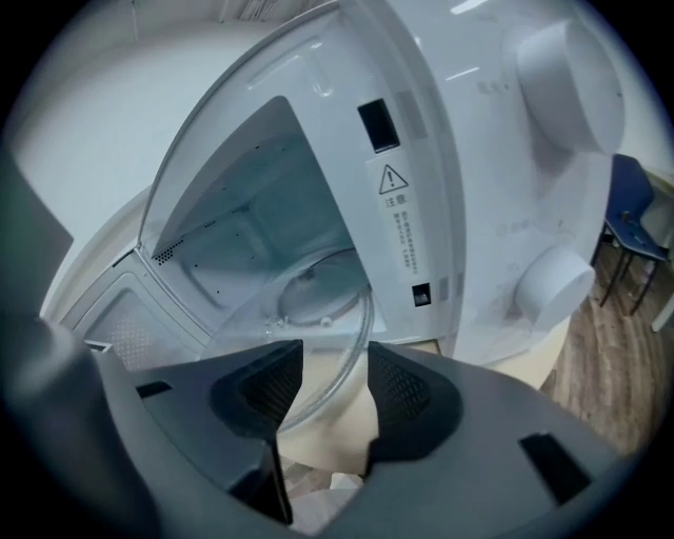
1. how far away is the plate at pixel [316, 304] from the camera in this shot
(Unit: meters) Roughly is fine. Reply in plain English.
The z-distance from the camera to the plate at pixel [316, 304] is 0.21 m.
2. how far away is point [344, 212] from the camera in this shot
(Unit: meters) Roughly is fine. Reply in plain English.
The z-distance from the camera to point [344, 212] is 0.08 m.
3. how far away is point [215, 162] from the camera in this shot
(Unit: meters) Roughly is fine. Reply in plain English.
The z-distance from the camera to point [215, 162] is 0.08 m.
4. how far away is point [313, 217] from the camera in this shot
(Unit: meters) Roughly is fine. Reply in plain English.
The z-distance from the camera to point [313, 217] is 0.37 m.
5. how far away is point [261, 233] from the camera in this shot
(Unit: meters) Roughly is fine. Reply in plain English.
The z-distance from the camera to point [261, 233] is 0.39 m.
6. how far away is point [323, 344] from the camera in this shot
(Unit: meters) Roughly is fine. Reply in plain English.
The z-distance from the camera to point [323, 344] is 0.17 m.
